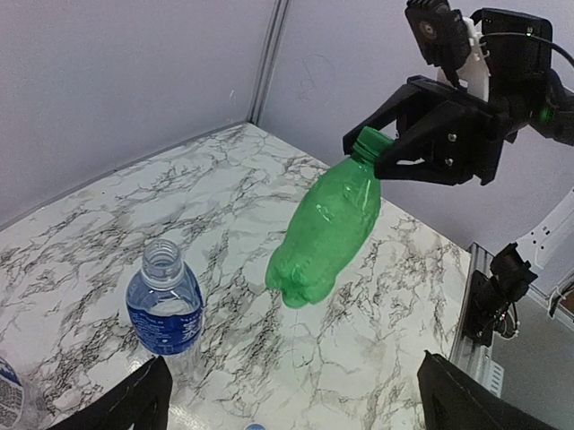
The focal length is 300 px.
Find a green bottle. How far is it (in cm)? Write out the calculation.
Pixel: (332, 224)
Opposite edges: (303, 198), (365, 240)
Apparent span = sqrt((365 - 303)**2 + (240 - 198)**2) = 75 px
Physical span ~ 5.8 cm
Depth = focal length * physical span / apparent span = 300 * 5.8 / 75 = 23.2 cm
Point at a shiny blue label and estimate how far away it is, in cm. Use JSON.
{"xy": [166, 335], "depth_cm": 21.4}
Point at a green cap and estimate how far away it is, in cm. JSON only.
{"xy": [371, 143], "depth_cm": 19.8}
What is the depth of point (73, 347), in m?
0.289
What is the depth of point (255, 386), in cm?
32.8
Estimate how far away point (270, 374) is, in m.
0.344
